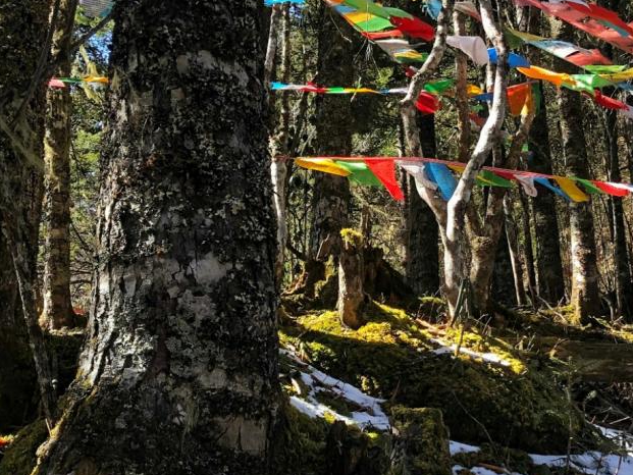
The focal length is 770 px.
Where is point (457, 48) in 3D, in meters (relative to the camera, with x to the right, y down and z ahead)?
(0.97, -1.30, 5.24)

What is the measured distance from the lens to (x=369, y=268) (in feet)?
19.9

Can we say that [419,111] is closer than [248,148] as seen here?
No

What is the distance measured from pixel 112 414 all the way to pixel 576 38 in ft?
36.4

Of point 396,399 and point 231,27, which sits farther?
point 396,399

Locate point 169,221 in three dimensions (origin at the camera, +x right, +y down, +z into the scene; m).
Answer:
(-0.45, -0.05, 2.40)

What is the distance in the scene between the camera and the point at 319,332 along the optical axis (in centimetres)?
533

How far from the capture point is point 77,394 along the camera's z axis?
240 cm

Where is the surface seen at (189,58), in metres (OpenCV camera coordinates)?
(-0.40, -0.57, 2.49)

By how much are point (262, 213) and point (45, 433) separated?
161 centimetres

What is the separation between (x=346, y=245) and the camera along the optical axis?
5.74m

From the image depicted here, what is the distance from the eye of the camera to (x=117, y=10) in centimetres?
262

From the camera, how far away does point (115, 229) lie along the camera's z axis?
2.45 metres

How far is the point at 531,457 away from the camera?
14.3 feet

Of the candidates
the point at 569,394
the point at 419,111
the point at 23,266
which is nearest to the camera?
the point at 23,266

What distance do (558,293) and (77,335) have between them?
8.84 metres

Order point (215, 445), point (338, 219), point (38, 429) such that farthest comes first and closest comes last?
point (338, 219) → point (38, 429) → point (215, 445)

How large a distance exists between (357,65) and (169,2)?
8.61m

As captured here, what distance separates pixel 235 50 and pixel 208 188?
0.48 m

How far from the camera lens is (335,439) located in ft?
9.50

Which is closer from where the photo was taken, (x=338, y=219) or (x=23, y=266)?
(x=23, y=266)

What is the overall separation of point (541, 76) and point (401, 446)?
3.17 m

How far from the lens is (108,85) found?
264 cm
